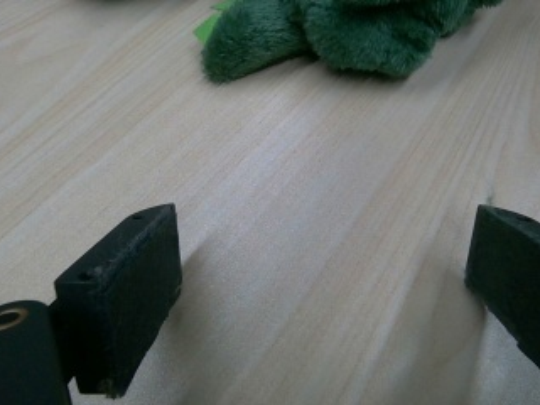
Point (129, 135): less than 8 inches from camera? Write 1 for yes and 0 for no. 1
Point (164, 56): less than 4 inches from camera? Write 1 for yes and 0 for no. 0
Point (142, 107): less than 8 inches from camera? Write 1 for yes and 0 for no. 1
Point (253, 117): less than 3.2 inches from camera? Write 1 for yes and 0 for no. 0
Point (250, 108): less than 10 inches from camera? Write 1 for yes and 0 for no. 1
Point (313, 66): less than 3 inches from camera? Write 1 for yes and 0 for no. 0
